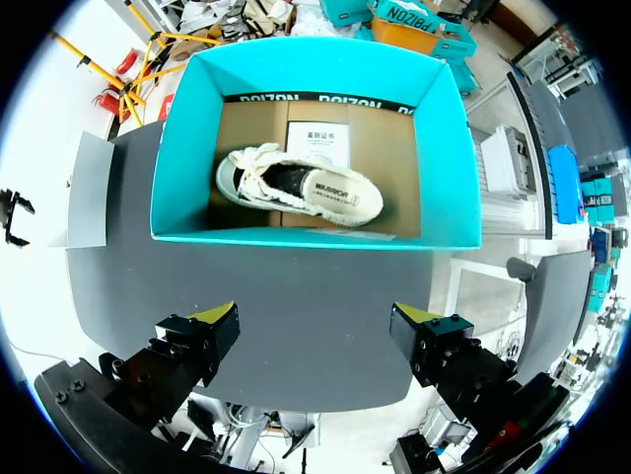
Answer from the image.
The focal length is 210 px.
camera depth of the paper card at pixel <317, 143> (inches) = 13.6
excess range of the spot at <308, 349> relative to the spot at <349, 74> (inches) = 3.4
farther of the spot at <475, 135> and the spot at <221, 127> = spot at <475, 135>
